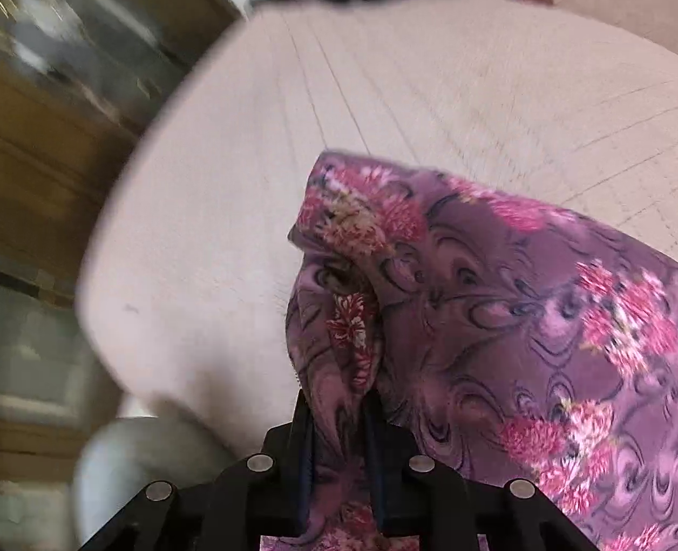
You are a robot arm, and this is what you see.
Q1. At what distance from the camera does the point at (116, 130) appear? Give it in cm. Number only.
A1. 67.8

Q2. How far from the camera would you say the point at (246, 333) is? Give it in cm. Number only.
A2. 21.0

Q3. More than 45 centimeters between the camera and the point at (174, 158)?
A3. no

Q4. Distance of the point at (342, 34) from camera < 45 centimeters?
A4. yes

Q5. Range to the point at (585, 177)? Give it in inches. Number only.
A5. 6.4

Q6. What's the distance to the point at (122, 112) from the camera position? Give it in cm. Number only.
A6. 66.6

